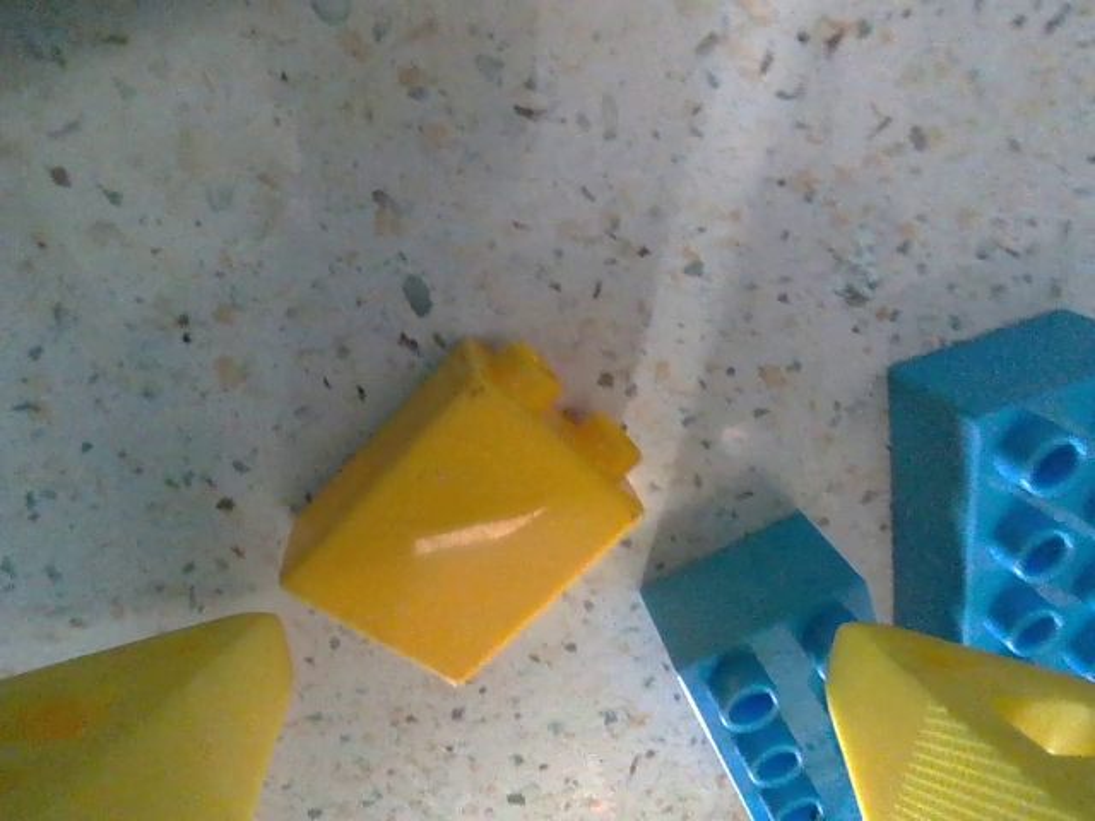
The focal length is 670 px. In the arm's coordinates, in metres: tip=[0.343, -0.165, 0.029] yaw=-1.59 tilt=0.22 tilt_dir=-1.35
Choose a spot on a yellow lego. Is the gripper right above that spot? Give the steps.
Yellow lego: at (485, 496)
Where the gripper would land: (550, 634)
Error right in the image ≈ -0.008 m
Error up in the image ≈ 0.024 m
Image right, in the arm's axes = (cos(yaw), sin(yaw)) = (cos(-1.59), sin(-1.59)) = (-0.019, -1.000)
Image up, in the arm's axes = (-sin(yaw), cos(yaw)) = (1.000, -0.019)
Move = error right × image right + error up × image up = -0.008 × (-0.019, -1.000) + 0.024 × (1.000, -0.019) = (0.024, 0.008) m
Target = tip + move = (0.343, -0.165) + (0.024, 0.008) = (0.367, -0.157) m
Length of the move = √(0.024² + 0.008²) = 0.025 m
Lined up (within 0.02 m)? 0.025 ≥ 0.02, so no
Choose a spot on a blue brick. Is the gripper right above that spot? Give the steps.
Blue brick: at (746, 620)
Where the gripper would land: (550, 634)
Error right in the image ≈ 0.031 m
Error up in the image ≈ -0.002 m
Image right, in the arm's axes = (cos(yaw), sin(yaw)) = (cos(-1.59), sin(-1.59)) = (-0.019, -1.000)
Image up, in the arm's axes = (-sin(yaw), cos(yaw)) = (1.000, -0.019)
Move = error right × image right + error up × image up = 0.031 × (-0.019, -1.000) + (-0.002) × (1.000, -0.019) = (-0.003, -0.031) m
Target = tip + move = (0.343, -0.165) + (-0.003, -0.031) = (0.340, -0.196) m
Length of the move = √((-0.003)² + (-0.031)²) = 0.031 m
Lined up (within 0.02 m)? 0.031 ≥ 0.02, so no
